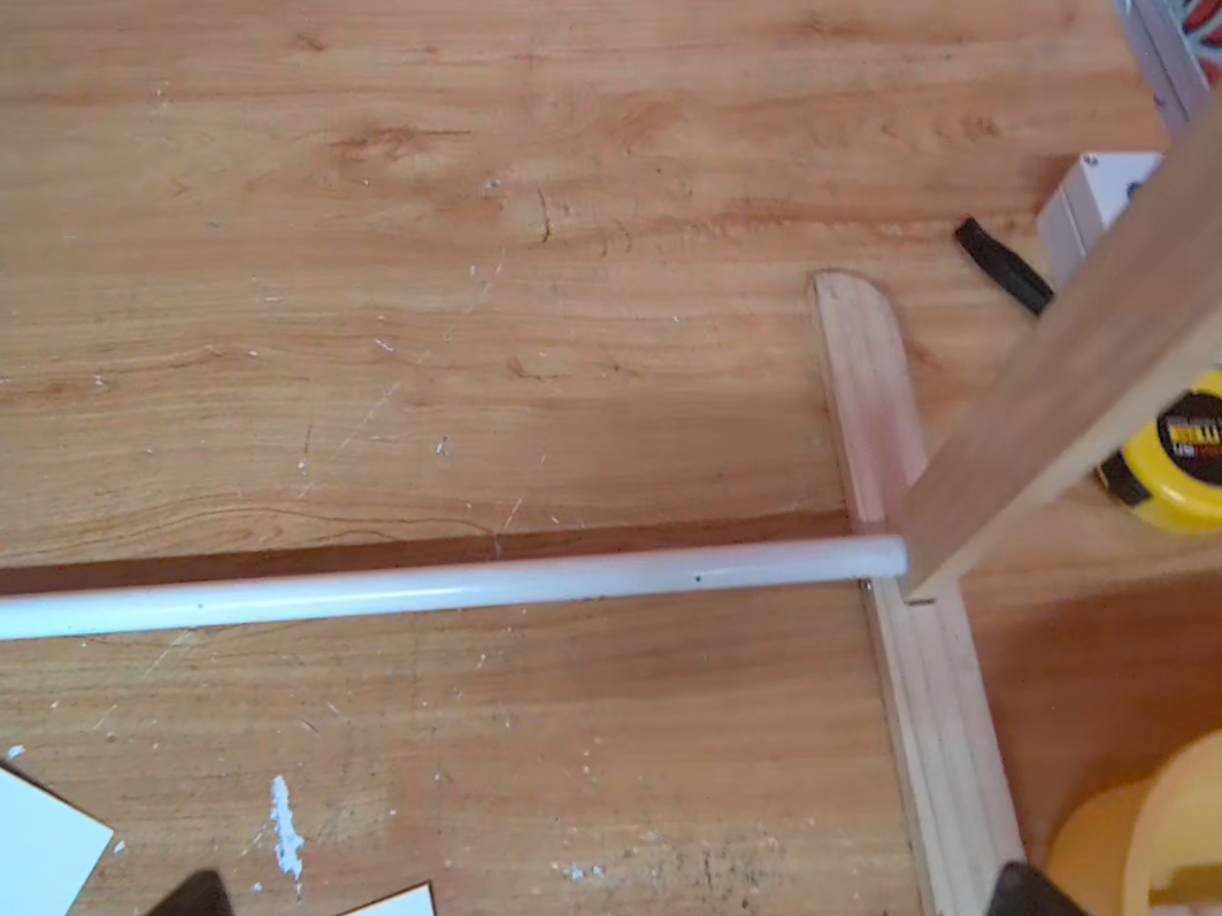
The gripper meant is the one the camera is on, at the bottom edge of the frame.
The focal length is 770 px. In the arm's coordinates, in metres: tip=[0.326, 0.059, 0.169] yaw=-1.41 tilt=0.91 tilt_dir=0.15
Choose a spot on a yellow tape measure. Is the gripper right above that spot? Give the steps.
Yellow tape measure: pixel (1198, 447)
Spot straight below the gripper: (611, 882)
Error right in the image ≈ 0.200 m
Error up in the image ≈ 0.127 m
Image right, in the arm's axes = (cos(yaw), sin(yaw)) = (cos(-1.41), sin(-1.41)) = (0.160, -0.987)
Image up, in the arm's axes = (-sin(yaw), cos(yaw)) = (0.987, 0.160)
Move = error right × image right + error up × image up = 0.200 × (0.160, -0.987) + 0.127 × (0.987, 0.160) = (0.157, -0.177) m
New position = tip + move = (0.326, 0.059) + (0.157, -0.177) = (0.483, -0.118) m
Length of the move = √(0.157² + (-0.177)²) = 0.237 m
Lined up (within 0.02 m)? 0.237 ≥ 0.02, so no
